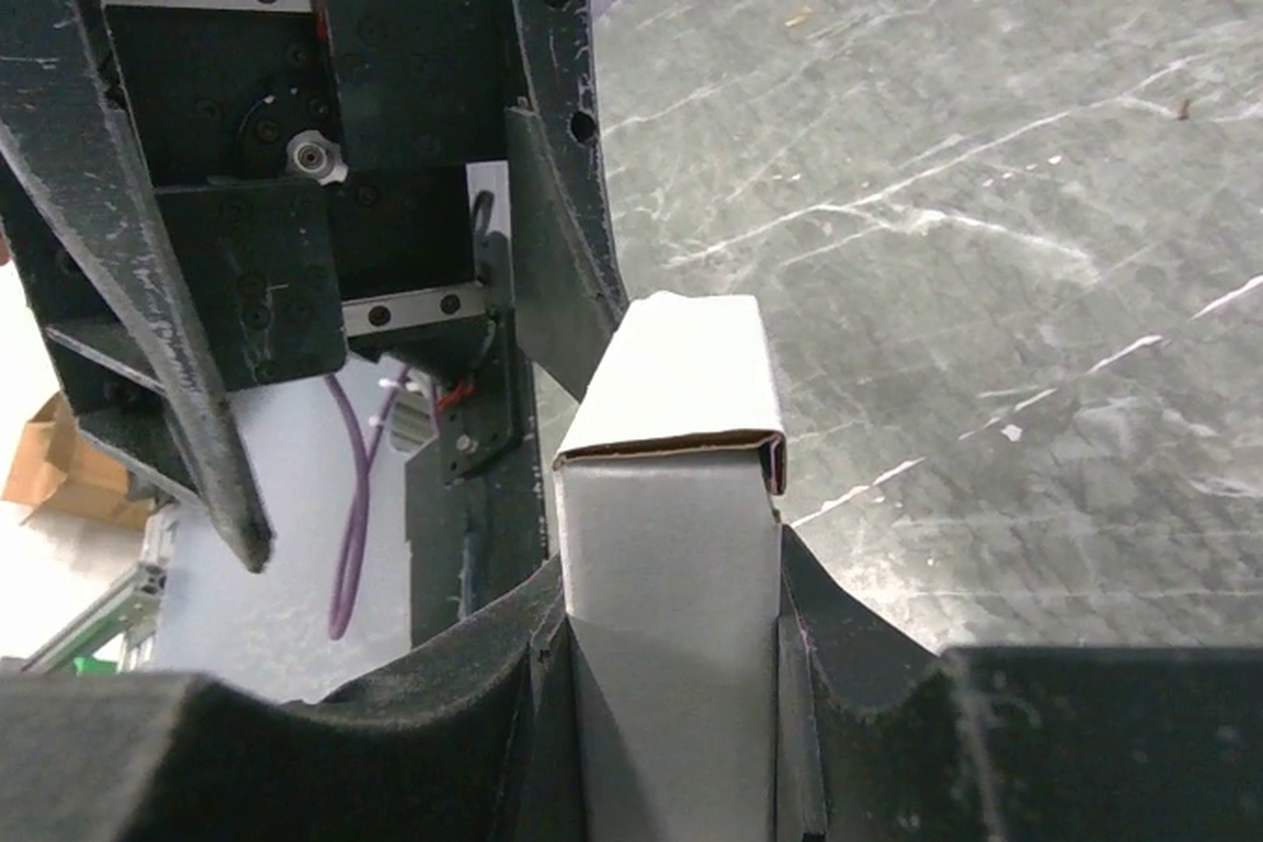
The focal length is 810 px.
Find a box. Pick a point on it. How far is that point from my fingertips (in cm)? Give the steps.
Where the fingertips would meet: at (693, 539), depth ≈ 14.9 cm
Box: at (673, 449), depth ≈ 9.0 cm
Ahead = object depth − fingertip depth = 9.0 − 14.9 = -5.9 cm
Right of the fingertips ≈ 0.0 cm
Down from the fingertips ≈ -1.7 cm
Straight-line distance = √(ahead² + right² + down²) = √((-5.9)² + 0.0² + (-1.7)²) = 6.1 cm
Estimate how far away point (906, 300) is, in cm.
37.4
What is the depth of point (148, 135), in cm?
17.7
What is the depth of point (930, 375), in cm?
35.1
